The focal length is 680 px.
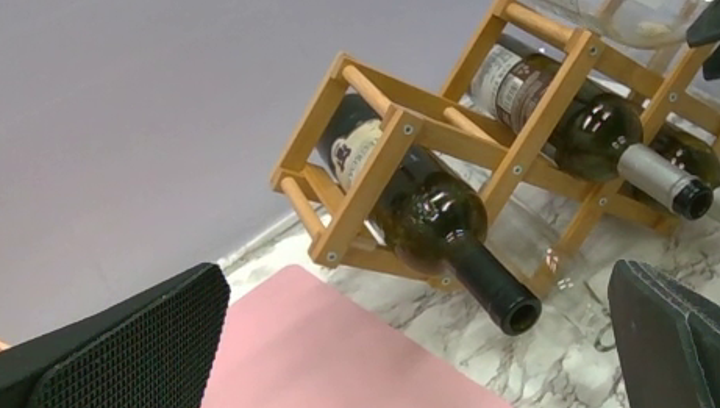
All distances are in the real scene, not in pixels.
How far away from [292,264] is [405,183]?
0.285 metres

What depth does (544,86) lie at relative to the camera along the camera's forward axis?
53.3cm

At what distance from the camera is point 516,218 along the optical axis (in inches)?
22.58

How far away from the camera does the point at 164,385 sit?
0.122m

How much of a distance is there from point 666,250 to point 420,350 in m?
0.247

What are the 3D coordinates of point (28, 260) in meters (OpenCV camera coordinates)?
(-0.300, 0.051, 0.662)

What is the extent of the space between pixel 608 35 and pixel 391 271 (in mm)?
248

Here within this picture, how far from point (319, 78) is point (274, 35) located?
7.9 cm

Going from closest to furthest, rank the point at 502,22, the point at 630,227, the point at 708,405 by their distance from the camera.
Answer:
the point at 708,405 < the point at 502,22 < the point at 630,227

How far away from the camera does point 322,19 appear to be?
0.750 meters

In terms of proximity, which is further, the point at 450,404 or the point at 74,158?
the point at 74,158

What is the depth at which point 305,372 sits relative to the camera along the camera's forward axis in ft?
1.991

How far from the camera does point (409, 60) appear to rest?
2.785 ft

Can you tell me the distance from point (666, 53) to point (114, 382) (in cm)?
53.0

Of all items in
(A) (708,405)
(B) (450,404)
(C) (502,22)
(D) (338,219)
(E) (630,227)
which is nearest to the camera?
(A) (708,405)

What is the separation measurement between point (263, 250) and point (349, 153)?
25.8 cm

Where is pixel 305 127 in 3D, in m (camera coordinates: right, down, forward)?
(-0.043, -0.063, 0.565)

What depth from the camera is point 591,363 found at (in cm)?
53.1

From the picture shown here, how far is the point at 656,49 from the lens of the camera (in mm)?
483

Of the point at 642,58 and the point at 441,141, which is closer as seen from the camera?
the point at 441,141

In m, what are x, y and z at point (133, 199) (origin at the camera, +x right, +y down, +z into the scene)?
(-0.220, -0.005, 0.701)

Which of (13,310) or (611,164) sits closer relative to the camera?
(611,164)

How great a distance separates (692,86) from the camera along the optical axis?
0.584 meters
